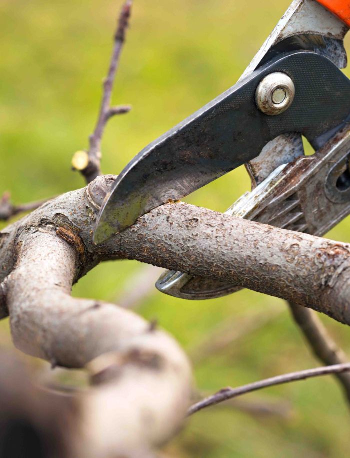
How far does the camera sit from the metal pin? Measure in cm. Just the number. 24.2
Tell me the depth offset from the surface at (123, 330) to the surface at (168, 253). Measure in cm. Just the number. 3.2
How far is the surface at (337, 295) from where the picture was taken? Measure in cm. Just the number. 22.2
What's the distance between the metal pin at (275, 93) and the surface at (123, 330)? Measure in cm. Just the number. 8.2
is the surface at (303, 180) further away than 20 cm from cam
True or false? true
